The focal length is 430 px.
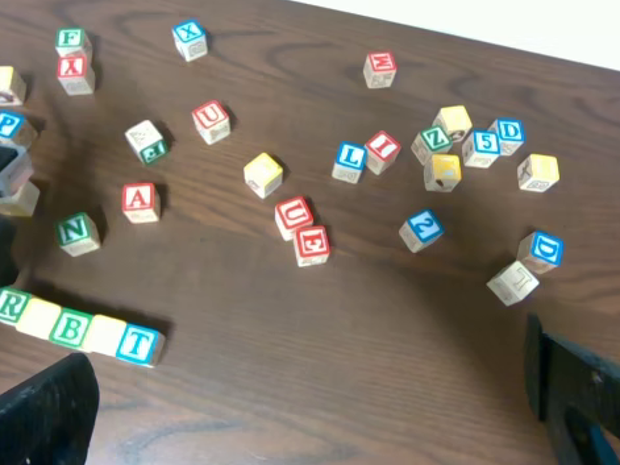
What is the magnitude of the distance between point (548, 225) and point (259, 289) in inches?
13.11

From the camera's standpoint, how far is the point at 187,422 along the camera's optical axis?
14.92 inches

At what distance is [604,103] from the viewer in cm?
56.8

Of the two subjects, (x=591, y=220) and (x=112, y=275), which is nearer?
(x=112, y=275)

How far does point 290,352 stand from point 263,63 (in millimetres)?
355

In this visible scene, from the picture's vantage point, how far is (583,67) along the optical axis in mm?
589

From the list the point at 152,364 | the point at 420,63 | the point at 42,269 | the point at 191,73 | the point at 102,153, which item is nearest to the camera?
the point at 152,364

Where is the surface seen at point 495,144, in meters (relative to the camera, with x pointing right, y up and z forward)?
(0.210, 0.100, 0.486)

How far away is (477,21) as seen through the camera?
56.9cm

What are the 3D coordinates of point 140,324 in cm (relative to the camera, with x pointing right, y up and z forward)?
(-16.3, -8.8, 40.6)

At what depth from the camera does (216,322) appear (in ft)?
1.36

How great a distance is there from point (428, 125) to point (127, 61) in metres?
0.38

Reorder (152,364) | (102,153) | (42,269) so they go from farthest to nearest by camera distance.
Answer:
(102,153) > (42,269) > (152,364)

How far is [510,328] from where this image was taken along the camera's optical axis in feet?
1.44

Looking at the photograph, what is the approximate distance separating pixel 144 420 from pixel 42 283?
167 millimetres

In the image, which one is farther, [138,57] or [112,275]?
[138,57]

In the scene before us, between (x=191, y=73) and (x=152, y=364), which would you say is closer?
(x=152, y=364)

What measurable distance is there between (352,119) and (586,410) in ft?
1.56

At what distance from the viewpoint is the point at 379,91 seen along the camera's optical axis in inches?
21.24

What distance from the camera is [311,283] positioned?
0.44 meters

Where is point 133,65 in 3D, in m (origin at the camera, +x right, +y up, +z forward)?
(-0.219, 0.207, 0.520)

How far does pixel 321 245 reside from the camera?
42.1 centimetres

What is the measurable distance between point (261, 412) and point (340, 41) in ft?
1.51
